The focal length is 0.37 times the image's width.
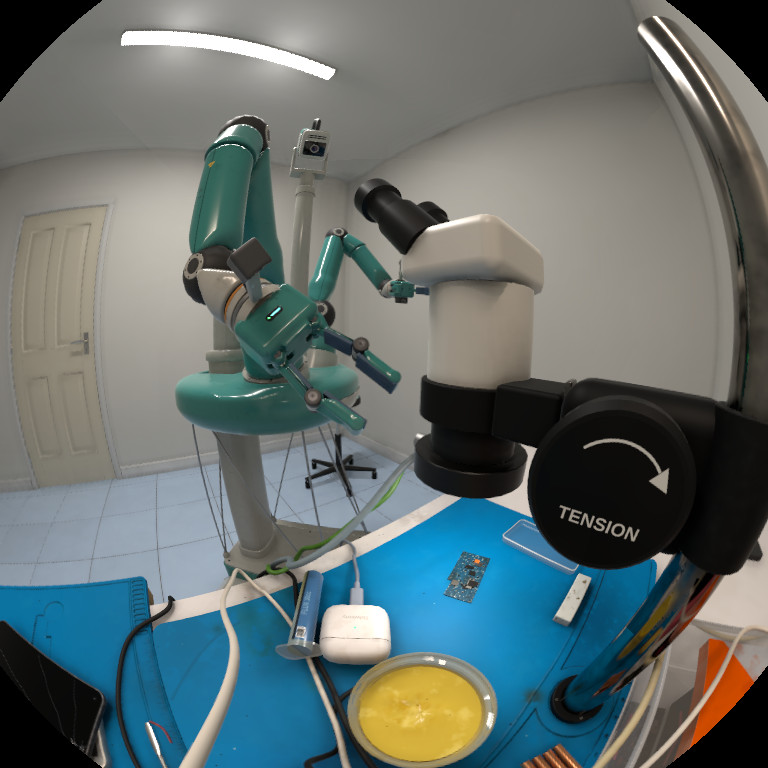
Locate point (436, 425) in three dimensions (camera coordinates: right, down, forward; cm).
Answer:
(3.5, 2.7, 18.7)

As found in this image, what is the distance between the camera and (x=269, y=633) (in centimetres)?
15.0

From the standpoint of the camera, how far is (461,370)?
160 mm

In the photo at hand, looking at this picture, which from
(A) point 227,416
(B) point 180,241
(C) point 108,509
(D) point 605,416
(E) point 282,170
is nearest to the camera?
(D) point 605,416

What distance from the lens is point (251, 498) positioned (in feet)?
2.62

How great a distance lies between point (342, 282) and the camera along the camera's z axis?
2.48 meters

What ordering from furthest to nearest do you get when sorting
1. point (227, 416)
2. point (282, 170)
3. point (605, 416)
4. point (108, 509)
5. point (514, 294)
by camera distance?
point (282, 170) → point (108, 509) → point (227, 416) → point (514, 294) → point (605, 416)

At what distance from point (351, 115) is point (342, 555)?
2.22 metres

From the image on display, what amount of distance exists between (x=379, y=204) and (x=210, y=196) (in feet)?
0.75

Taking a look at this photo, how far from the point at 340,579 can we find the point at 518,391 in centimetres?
22.7

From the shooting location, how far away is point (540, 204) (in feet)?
3.69

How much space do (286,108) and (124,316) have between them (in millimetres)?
1744

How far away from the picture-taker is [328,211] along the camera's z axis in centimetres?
224.4

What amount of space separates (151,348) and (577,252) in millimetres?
2605

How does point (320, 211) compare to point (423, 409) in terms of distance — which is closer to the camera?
point (423, 409)

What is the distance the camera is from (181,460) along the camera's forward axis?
1.74 metres

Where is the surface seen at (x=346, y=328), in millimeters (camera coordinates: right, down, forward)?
(-338, -500, 2539)

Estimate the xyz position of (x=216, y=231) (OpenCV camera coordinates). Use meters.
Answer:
(-0.185, -0.168, 0.248)

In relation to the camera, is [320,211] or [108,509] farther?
[320,211]

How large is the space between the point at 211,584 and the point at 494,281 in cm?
136.8

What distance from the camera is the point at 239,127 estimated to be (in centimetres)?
26.3

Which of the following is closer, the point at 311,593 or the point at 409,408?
the point at 311,593

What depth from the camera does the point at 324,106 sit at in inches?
46.61
